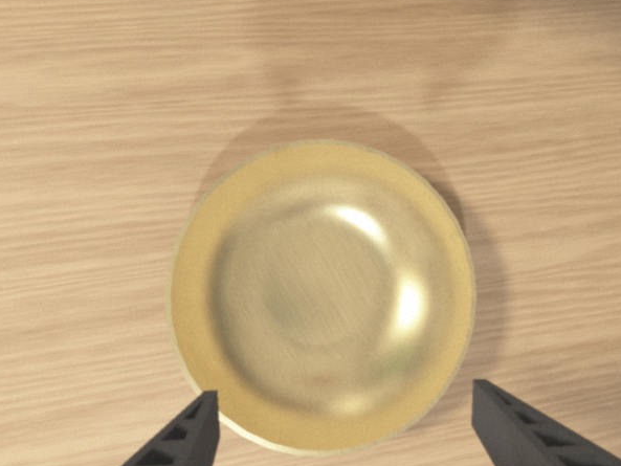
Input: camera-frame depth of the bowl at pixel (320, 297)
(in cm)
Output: 29.0
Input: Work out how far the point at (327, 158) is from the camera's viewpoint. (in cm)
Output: 26.8
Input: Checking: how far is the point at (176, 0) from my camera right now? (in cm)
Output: 29.9
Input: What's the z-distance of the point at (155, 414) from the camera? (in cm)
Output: 27.7
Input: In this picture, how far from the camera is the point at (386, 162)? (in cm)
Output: 26.1
